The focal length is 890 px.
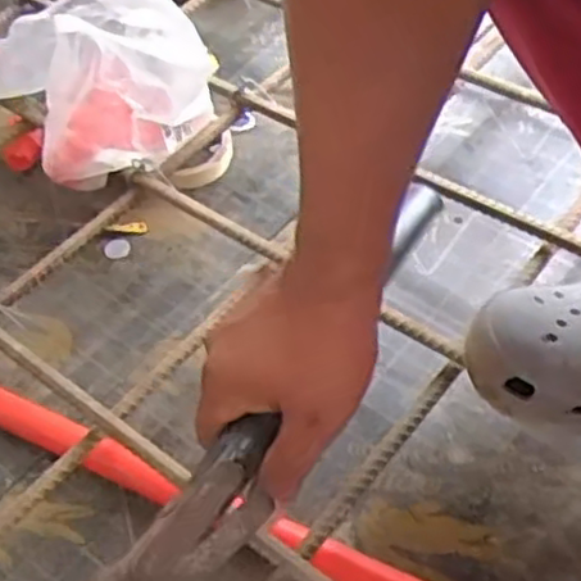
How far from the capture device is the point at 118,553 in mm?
638

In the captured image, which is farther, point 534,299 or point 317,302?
point 534,299

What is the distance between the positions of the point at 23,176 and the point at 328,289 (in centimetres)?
50.9

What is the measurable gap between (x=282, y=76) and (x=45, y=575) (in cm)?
47.1

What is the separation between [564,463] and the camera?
643mm

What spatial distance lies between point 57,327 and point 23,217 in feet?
0.35

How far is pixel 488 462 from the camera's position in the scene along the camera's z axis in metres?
0.65

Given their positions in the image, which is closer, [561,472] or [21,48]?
[561,472]

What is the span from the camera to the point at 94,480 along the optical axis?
2.146 feet

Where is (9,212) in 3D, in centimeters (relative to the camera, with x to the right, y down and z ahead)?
(-25.5, -7.1, 81.1)

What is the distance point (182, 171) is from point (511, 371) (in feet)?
1.27

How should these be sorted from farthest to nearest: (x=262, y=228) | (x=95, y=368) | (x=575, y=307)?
(x=262, y=228) → (x=95, y=368) → (x=575, y=307)

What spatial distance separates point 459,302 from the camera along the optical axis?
743 millimetres

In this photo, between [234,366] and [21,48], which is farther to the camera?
[21,48]

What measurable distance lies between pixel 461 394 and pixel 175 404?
8.52 inches

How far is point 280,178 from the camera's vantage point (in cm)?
82.5

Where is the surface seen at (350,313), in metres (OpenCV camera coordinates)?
(0.030, 0.011, 0.444)

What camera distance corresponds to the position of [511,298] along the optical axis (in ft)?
1.93

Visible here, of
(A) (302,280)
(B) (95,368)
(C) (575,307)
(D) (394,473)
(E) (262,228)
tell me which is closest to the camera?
(A) (302,280)

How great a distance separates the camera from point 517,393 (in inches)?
21.23

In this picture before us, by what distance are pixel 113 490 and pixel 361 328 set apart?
0.959 feet

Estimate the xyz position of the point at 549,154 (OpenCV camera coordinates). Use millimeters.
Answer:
(240, -126, 825)

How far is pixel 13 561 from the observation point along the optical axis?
24.82 inches
